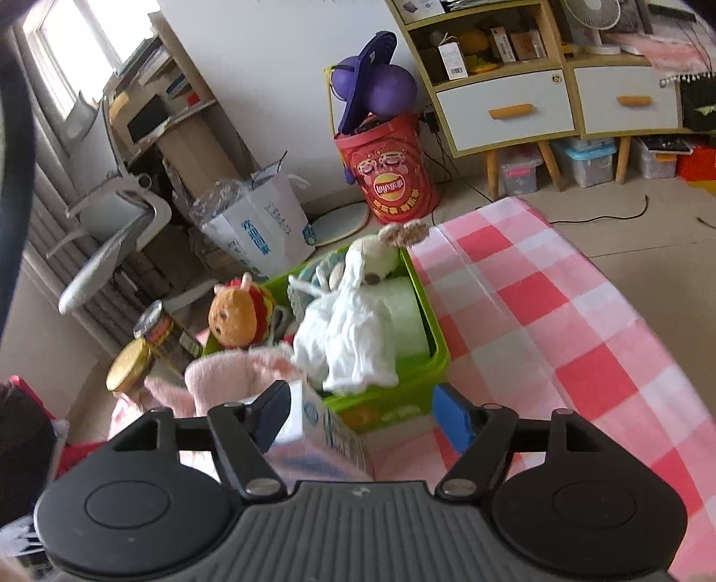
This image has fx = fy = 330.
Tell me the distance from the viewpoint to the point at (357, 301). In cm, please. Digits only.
24.0
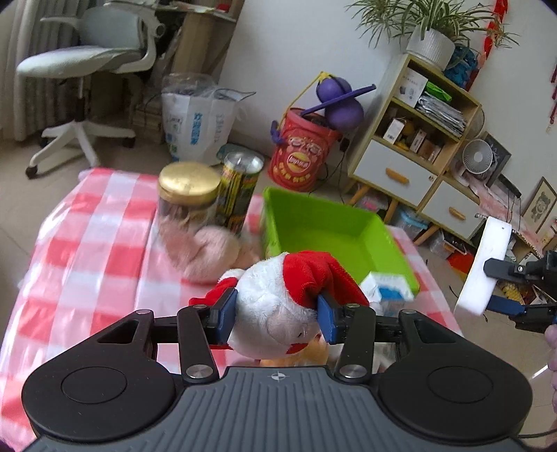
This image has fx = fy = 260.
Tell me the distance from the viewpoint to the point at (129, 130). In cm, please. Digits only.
103.8
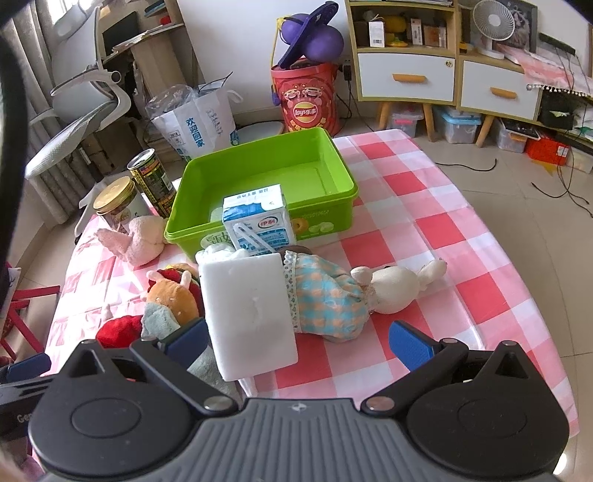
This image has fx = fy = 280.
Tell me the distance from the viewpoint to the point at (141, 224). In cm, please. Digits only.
37.2
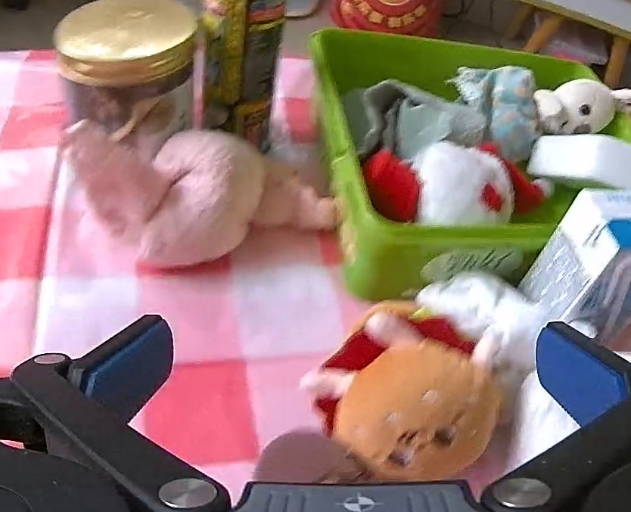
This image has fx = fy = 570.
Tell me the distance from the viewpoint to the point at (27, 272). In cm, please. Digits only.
30.0
